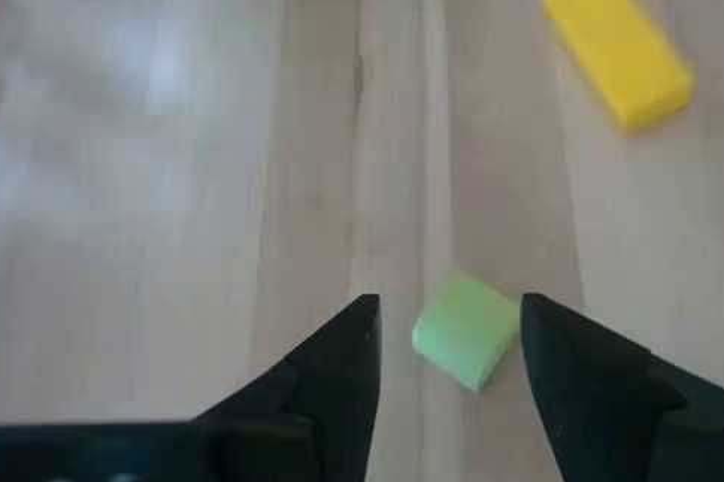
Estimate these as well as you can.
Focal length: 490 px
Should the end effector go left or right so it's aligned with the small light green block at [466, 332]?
It's right for the small light green block at [466, 332].
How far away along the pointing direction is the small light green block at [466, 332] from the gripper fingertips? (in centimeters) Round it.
It's 6 cm.
